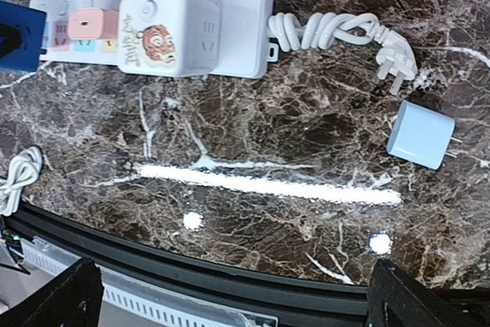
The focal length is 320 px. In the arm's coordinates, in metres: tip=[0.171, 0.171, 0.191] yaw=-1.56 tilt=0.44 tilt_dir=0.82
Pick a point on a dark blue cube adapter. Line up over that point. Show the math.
Dark blue cube adapter: pixel (23, 19)
Spot straight below the gripper: (306, 150)
Gap right in the image ≈ -0.237 m
Gap up in the image ≈ 0.122 m
Image right, in the arm's axes = (cos(yaw), sin(yaw)) = (cos(-1.56), sin(-1.56)) = (0.011, -1.000)
Image up, in the arm's axes = (-sin(yaw), cos(yaw)) = (1.000, 0.011)
Move = gap right * image right + gap up * image up = -0.237 * (0.011, -1.000) + 0.122 * (1.000, 0.011) = (0.119, 0.238) m
Target = tip + move = (0.171, 0.171) + (0.119, 0.238) = (0.290, 0.409) m
Length of the move = sqrt(0.119^2 + 0.238^2) = 0.266 m
Lined up already (within 0.02 m)? 0.266 >= 0.02, so no
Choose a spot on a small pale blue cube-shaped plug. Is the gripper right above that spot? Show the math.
Small pale blue cube-shaped plug: pixel (421, 133)
Spot straight below the gripper: (306, 150)
Gap right in the image ≈ 0.090 m
Gap up in the image ≈ 0.024 m
Image right, in the arm's axes = (cos(yaw), sin(yaw)) = (cos(-1.56), sin(-1.56)) = (0.011, -1.000)
Image up, in the arm's axes = (-sin(yaw), cos(yaw)) = (1.000, 0.011)
Move = gap right * image right + gap up * image up = 0.090 * (0.011, -1.000) + 0.024 * (1.000, 0.011) = (0.025, -0.090) m
Target = tip + move = (0.171, 0.171) + (0.025, -0.090) = (0.196, 0.081) m
Length of the move = sqrt(0.025^2 + (-0.090)^2) = 0.093 m
Lined up (within 0.02 m)? 0.093 >= 0.02, so no
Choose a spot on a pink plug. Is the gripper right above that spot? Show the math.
Pink plug: pixel (93, 23)
Spot straight below the gripper: (306, 150)
Gap right in the image ≈ -0.165 m
Gap up in the image ≈ 0.109 m
Image right, in the arm's axes = (cos(yaw), sin(yaw)) = (cos(-1.56), sin(-1.56)) = (0.011, -1.000)
Image up, in the arm's axes = (-sin(yaw), cos(yaw)) = (1.000, 0.011)
Move = gap right * image right + gap up * image up = -0.165 * (0.011, -1.000) + 0.109 * (1.000, 0.011) = (0.107, 0.166) m
Target = tip + move = (0.171, 0.171) + (0.107, 0.166) = (0.278, 0.337) m
Length of the move = sqrt(0.107^2 + 0.166^2) = 0.197 m
Lined up (within 0.02 m)? 0.197 >= 0.02, so no
